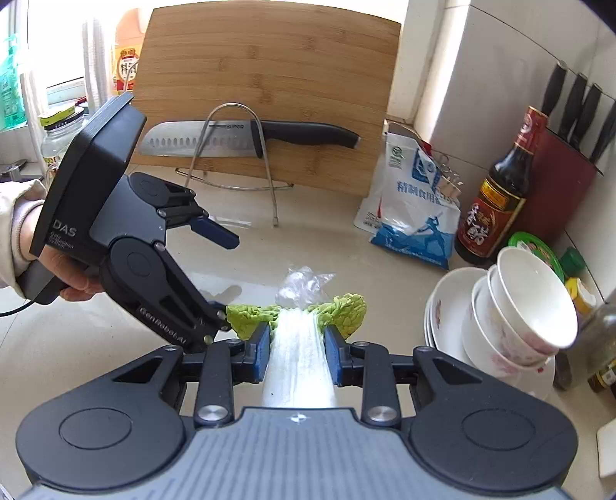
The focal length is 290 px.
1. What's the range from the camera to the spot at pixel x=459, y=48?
About 0.261 metres from the camera.
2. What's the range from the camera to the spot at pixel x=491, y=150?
About 0.357 metres from the camera.
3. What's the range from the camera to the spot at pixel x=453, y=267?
About 0.361 metres from the camera.
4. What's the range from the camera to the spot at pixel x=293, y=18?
About 0.262 metres from the camera.
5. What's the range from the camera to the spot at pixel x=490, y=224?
About 0.321 metres from the camera.
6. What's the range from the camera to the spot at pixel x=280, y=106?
About 0.312 metres from the camera.
